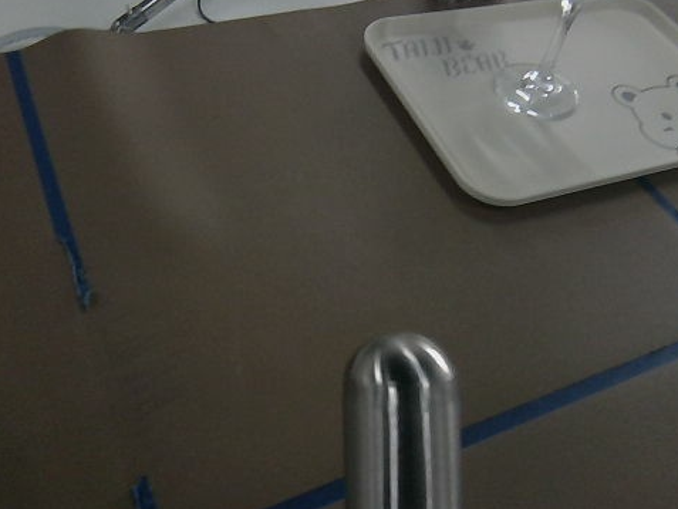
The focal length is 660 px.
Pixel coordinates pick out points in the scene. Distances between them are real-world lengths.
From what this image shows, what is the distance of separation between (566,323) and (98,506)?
27.8cm

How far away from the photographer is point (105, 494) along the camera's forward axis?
31.1 cm

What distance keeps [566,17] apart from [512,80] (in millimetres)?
70

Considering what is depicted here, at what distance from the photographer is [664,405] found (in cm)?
37.4

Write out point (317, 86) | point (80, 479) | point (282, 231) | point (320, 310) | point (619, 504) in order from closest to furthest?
1. point (80, 479)
2. point (619, 504)
3. point (320, 310)
4. point (282, 231)
5. point (317, 86)

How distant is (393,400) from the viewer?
0.107 m

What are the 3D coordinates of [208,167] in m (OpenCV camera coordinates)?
(-0.088, -0.059, 0.449)

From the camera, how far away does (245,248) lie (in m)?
0.409

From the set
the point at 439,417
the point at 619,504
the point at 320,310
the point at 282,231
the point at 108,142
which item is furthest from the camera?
the point at 108,142

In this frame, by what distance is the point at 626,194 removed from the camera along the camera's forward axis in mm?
479

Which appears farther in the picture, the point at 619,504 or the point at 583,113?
the point at 583,113

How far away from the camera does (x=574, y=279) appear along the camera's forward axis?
1.392ft

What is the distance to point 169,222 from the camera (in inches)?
16.34

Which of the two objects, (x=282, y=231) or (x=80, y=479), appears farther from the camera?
(x=282, y=231)

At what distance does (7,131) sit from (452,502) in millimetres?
435

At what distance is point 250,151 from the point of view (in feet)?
1.516

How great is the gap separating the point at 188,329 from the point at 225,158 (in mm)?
138

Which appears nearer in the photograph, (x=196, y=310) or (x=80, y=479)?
(x=80, y=479)

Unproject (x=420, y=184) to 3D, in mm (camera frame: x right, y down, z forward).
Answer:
(57, -49, 461)

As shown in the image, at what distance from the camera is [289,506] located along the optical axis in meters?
0.316

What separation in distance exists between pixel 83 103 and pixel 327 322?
245 mm

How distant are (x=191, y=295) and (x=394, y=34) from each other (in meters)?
0.310

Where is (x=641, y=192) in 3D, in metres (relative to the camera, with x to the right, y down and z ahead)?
(0.223, -0.046, 0.482)
